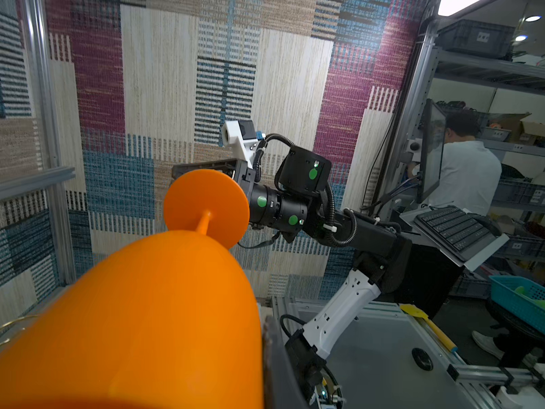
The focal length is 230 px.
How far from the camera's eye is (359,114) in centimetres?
69.6

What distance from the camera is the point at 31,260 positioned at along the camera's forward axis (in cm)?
64.0

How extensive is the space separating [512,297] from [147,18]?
5.807ft

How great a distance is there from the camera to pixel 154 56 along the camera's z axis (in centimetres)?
58.8

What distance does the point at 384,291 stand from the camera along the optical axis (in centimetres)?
52.0

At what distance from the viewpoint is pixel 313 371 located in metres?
0.512

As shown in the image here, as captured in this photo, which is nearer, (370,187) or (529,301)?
(370,187)

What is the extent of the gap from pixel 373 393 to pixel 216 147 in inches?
29.61

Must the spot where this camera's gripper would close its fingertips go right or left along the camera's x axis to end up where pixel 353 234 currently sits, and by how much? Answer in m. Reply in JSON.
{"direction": "right", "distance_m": 0.148}

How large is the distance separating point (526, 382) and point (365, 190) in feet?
2.263

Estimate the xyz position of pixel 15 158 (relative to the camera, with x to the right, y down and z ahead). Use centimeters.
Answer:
(-66.8, -11.0, 54.9)

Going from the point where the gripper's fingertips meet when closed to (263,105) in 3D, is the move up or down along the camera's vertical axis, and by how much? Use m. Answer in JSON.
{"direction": "up", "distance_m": 0.317}

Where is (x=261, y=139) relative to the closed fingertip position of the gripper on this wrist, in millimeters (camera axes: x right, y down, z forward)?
(-13, -147, 271)

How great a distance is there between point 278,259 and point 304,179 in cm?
52.6

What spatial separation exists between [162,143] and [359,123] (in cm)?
59.4

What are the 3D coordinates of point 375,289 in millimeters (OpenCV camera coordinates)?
(223, 173, 521)

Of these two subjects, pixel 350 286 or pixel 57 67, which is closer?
pixel 350 286

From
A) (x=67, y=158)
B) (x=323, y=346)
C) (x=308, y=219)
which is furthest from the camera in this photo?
(x=67, y=158)

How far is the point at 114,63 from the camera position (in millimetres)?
587

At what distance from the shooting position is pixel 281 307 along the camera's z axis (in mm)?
831

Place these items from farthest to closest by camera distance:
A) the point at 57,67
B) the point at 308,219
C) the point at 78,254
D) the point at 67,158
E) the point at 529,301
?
the point at 529,301, the point at 78,254, the point at 67,158, the point at 57,67, the point at 308,219

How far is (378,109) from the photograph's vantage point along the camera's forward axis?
2.290ft

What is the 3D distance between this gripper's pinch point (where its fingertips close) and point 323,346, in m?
0.492

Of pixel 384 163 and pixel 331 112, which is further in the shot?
pixel 384 163

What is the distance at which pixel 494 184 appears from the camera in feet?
5.075

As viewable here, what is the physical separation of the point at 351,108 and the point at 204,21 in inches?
18.13

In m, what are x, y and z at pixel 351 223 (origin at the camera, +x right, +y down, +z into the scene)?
(0.140, 0.031, 0.420)
